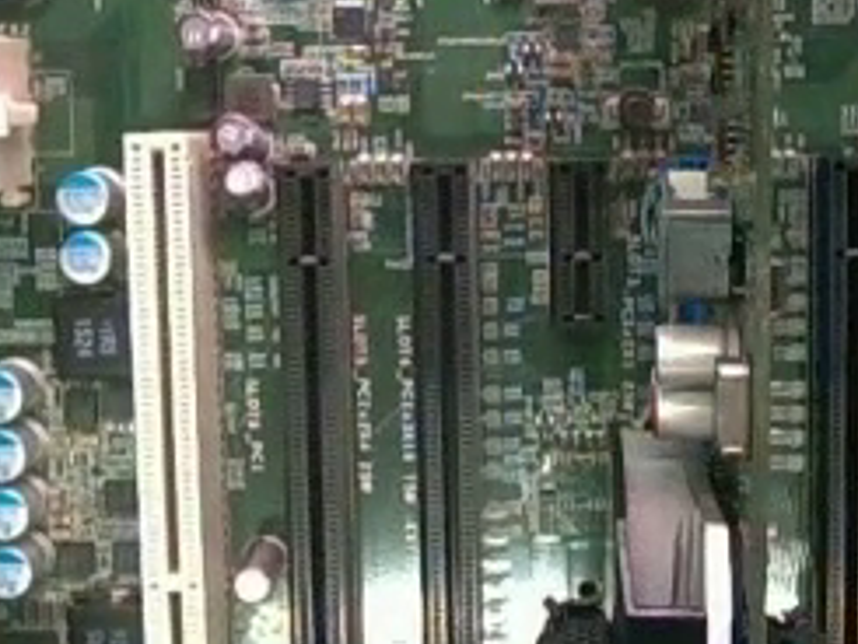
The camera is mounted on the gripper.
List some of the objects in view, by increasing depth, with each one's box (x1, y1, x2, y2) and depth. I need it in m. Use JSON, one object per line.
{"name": "blue capacitor", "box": [53, 164, 123, 228], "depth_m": 0.206}
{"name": "blue capacitor", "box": [56, 231, 116, 287], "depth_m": 0.206}
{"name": "black RAM slot", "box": [546, 161, 613, 326], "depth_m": 0.210}

